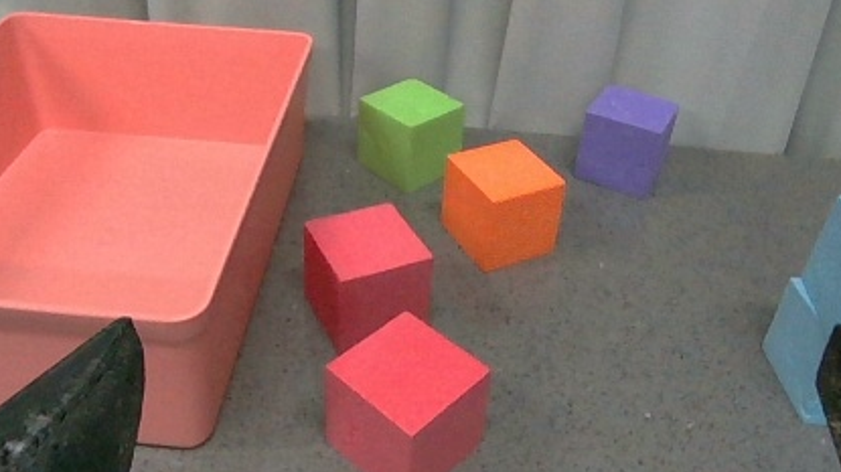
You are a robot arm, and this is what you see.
left/right shift for the orange cube at (503, 199):
Right: 0.057 m
the orange cube at (503, 199) z distance from camera:
0.526 m
